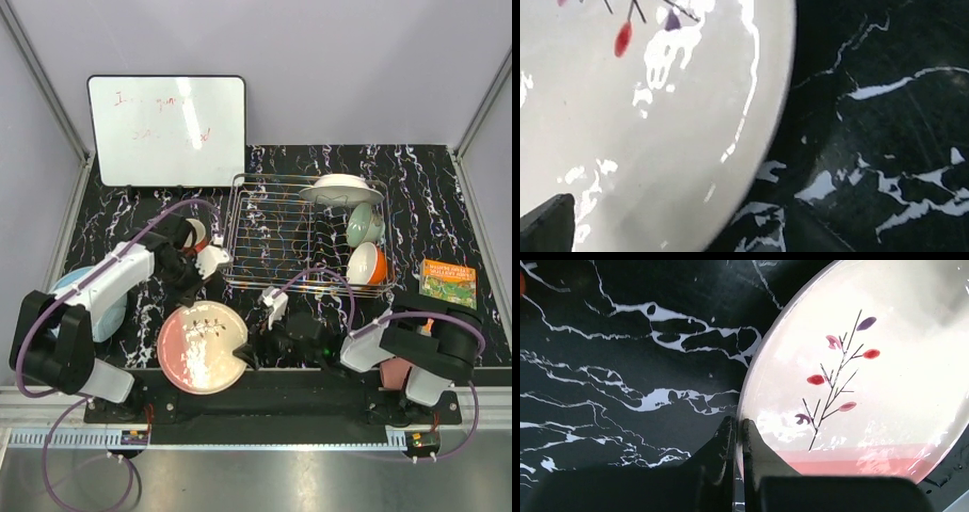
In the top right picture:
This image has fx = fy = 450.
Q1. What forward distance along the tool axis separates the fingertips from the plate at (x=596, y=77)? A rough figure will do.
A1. Roughly 5 cm

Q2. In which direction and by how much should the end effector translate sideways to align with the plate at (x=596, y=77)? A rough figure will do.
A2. Left by 3 cm

